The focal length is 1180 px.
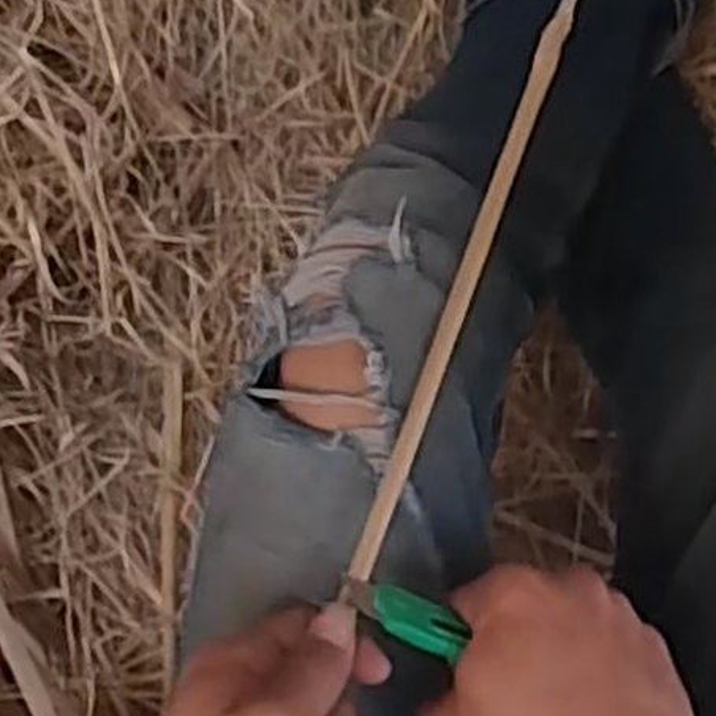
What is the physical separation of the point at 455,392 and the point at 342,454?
5.8 centimetres

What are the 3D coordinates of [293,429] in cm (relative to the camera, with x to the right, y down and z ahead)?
(-2.7, 3.0, 49.5)

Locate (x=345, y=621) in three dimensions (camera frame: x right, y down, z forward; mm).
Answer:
(-5, 98, 439)

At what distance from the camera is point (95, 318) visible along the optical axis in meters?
0.804

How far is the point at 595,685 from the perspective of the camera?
1.403 feet

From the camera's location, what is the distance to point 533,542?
771mm

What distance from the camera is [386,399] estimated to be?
0.490 metres

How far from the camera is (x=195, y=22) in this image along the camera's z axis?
830 mm

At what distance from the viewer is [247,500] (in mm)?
490

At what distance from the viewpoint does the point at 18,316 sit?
758mm

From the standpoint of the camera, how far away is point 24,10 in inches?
30.13

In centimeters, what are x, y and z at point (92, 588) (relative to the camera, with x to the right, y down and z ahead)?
(-17.8, 15.4, 79.7)

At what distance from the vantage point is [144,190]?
2.604ft

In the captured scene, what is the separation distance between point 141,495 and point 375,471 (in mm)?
388
